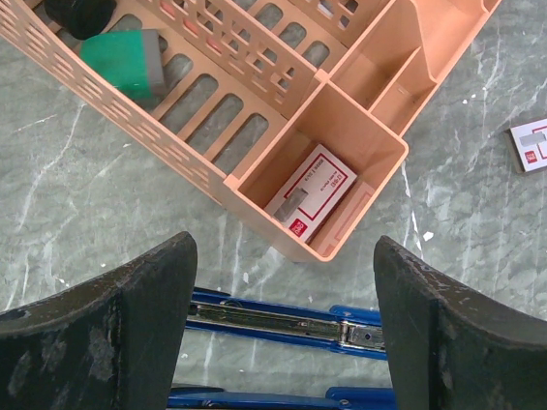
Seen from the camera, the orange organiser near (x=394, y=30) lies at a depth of 28 centimetres.
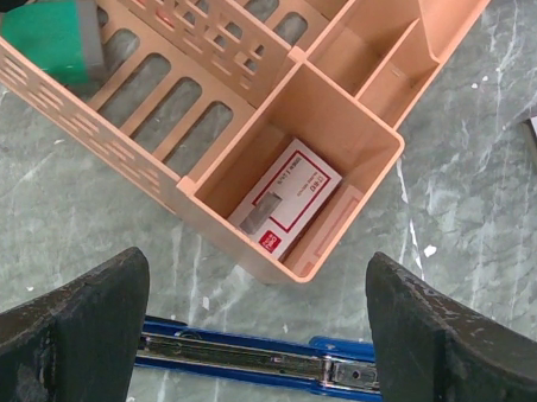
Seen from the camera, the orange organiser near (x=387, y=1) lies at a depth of 28 centimetres.
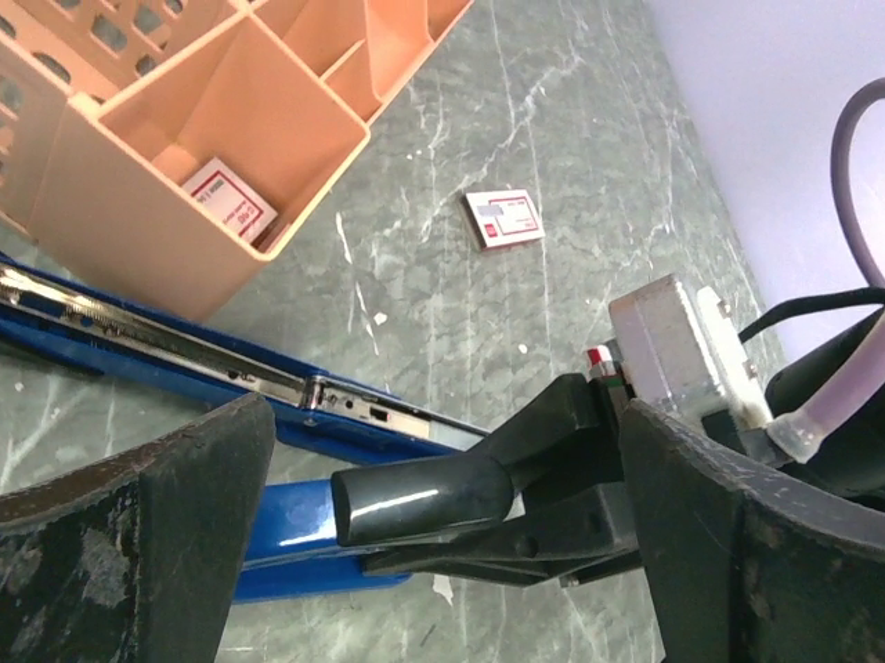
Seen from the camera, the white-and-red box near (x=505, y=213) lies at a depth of 42 centimetres.
